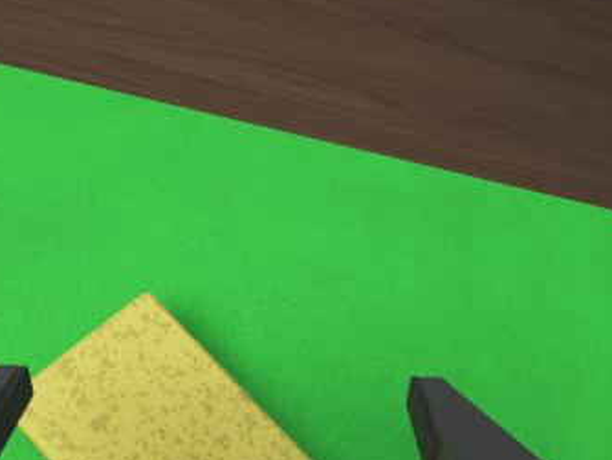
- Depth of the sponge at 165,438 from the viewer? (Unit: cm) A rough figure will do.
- 20 centimeters
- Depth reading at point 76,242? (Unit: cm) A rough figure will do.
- 26 centimeters
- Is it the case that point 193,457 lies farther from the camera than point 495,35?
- No
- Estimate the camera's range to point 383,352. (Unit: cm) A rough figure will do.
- 29 centimeters
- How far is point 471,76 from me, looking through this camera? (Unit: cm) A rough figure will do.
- 150 centimeters
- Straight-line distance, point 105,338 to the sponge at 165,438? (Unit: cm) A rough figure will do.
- 4 centimeters
